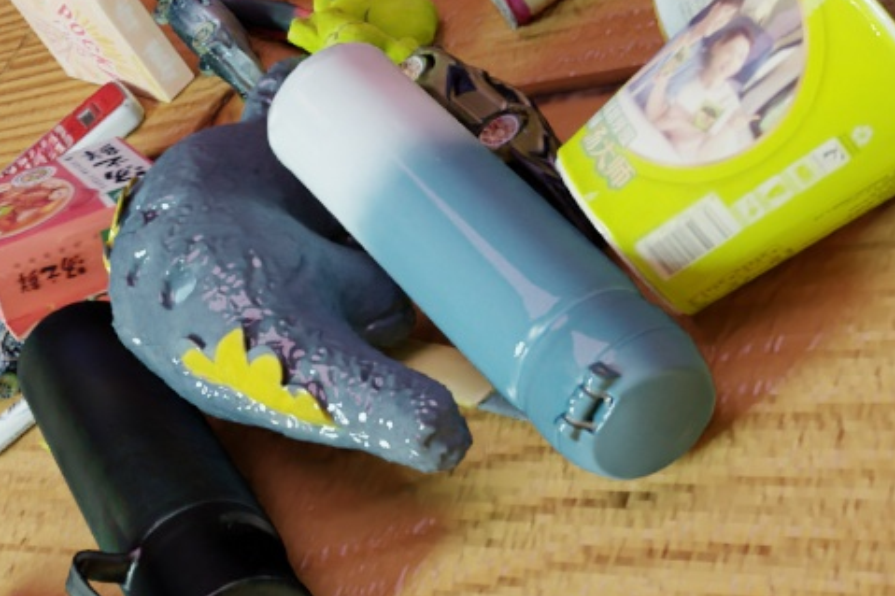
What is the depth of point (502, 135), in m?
0.722
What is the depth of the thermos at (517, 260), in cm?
65.3
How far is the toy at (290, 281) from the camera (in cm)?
76.1
